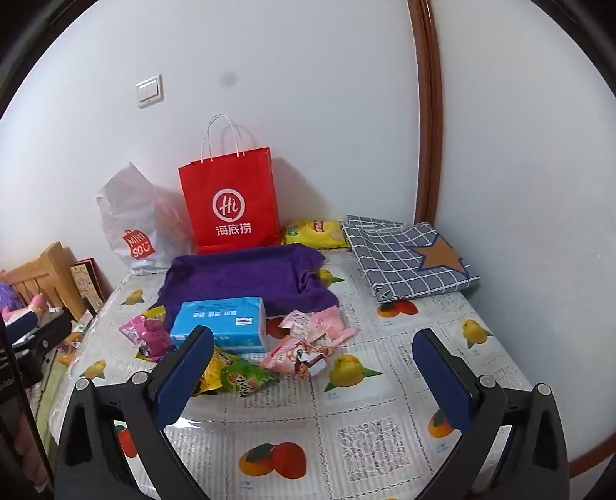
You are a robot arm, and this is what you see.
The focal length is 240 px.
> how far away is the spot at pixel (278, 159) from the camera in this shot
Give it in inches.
The camera is separated from the spot at pixel (278, 159) by 24.1 in.
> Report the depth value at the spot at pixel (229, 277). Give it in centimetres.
Relative to the camera, the spot at pixel (229, 277) sits at a depth of 54.5 cm.
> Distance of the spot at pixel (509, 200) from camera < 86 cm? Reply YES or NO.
YES.
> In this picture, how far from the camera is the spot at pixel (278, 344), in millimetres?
From the lens, the spot at pixel (278, 344) is about 371 mm away.
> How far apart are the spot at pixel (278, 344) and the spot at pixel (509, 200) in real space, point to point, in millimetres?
Going straight from the spot at pixel (278, 344) to the spot at pixel (509, 200) covers 533 mm.
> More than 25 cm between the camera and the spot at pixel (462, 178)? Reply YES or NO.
YES.
